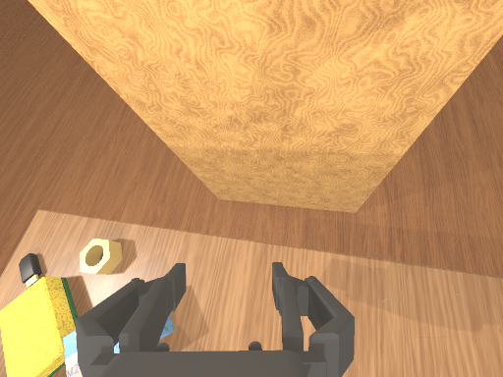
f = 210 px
<question>Check the distance from my fingertips to the surface at (0, 359).</question>
<answer>318 mm</answer>
<question>So is the sponge at pixel (37, 328) left of the fingers, or right of them?</question>
<answer>left</answer>
<question>Lateral offset, tool tip to the plug?</question>
<answer>268 mm left</answer>
<question>In this image, how far are the gripper's fingertips from the nut?</question>
<answer>212 mm</answer>
<question>What's the distance from the claw tips to the surface at (415, 65)?</question>
<answer>366 mm</answer>
<question>Tell me the distance between the camera and the sponge at pixel (37, 328).</question>
<answer>222 mm</answer>
<question>What's the range from the camera to the plug?</question>
<answer>275 mm</answer>
